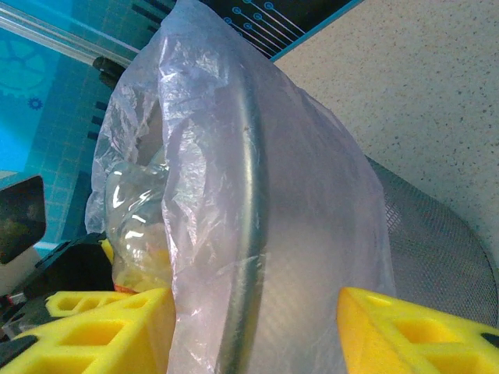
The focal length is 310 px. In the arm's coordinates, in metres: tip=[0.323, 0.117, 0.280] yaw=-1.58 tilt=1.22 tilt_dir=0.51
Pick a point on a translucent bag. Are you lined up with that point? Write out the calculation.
Translucent bag: at (273, 206)
Spot straight below the gripper: (255, 303)
Offset right in the picture ~ 0.010 m
Offset up in the picture ~ 0.029 m
Picture right, in the arm's axes = (cos(yaw), sin(yaw)) = (cos(-1.58), sin(-1.58)) = (-0.009, -1.000)
Picture up, in the arm's axes = (-sin(yaw), cos(yaw)) = (1.000, -0.009)
Move = offset right * picture right + offset up * picture up = 0.010 * (-0.009, -1.000) + 0.029 * (1.000, -0.009) = (0.029, -0.010) m
Goal = tip + move = (0.323, 0.117) + (0.029, -0.010) = (0.352, 0.107) m
Length of the move = sqrt(0.029**2 + (-0.010)**2) = 0.031 m
Lined up (within 0.02 m)? 0.031 >= 0.02, so no
